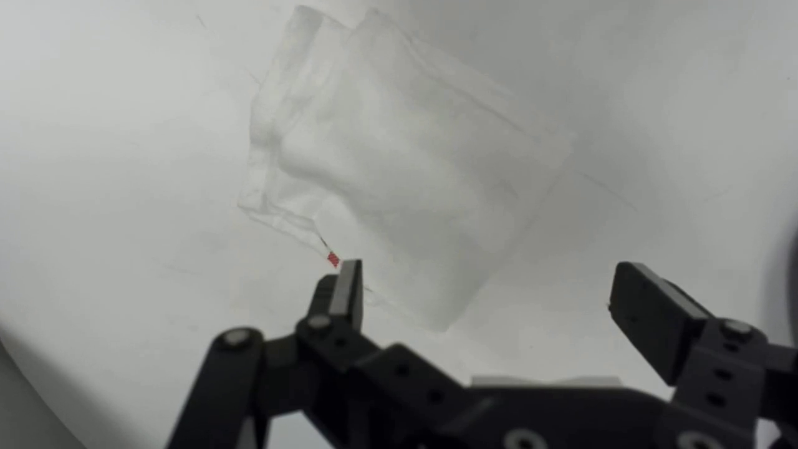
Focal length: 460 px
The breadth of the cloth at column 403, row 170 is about 19 centimetres.
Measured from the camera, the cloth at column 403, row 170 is 30 centimetres away.
